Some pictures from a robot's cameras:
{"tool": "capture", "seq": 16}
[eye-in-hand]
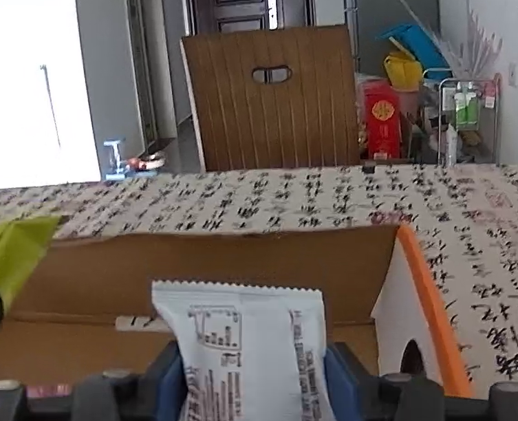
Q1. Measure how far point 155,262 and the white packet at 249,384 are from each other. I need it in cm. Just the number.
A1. 20.4

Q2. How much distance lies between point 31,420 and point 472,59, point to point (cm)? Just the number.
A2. 242.5

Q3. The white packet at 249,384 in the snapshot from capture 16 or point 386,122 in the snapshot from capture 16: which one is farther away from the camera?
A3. point 386,122 in the snapshot from capture 16

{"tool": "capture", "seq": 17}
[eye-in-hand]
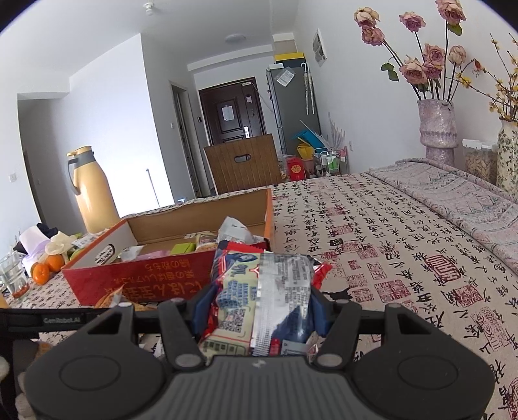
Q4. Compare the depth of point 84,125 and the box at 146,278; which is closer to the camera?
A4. box at 146,278

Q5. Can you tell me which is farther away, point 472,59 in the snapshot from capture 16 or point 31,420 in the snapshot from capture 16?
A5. point 472,59 in the snapshot from capture 16

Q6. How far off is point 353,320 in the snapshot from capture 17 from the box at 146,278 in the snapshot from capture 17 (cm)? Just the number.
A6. 25.3

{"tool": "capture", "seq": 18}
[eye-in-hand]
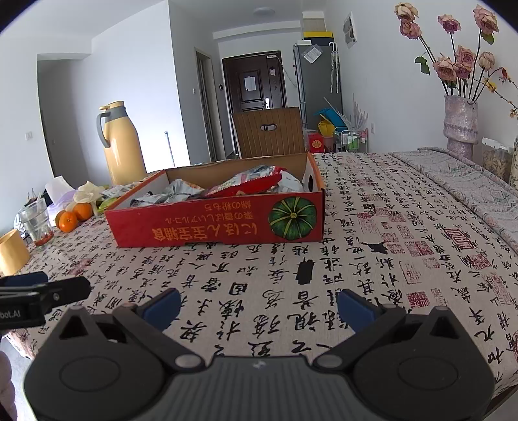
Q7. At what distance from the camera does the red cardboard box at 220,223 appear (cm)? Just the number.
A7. 30.4

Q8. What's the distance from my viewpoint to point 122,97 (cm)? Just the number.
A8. 241.9

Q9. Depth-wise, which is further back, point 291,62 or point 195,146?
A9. point 291,62

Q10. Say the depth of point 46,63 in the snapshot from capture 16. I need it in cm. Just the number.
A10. 260.2

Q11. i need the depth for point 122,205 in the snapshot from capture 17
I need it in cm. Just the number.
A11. 288.5

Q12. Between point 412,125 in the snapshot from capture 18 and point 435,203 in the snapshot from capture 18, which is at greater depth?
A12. point 412,125 in the snapshot from capture 18

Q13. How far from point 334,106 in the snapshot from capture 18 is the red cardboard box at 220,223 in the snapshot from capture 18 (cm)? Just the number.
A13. 307.7

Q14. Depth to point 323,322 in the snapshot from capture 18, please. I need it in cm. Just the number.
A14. 19.2

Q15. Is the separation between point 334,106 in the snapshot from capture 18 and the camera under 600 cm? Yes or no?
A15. Yes

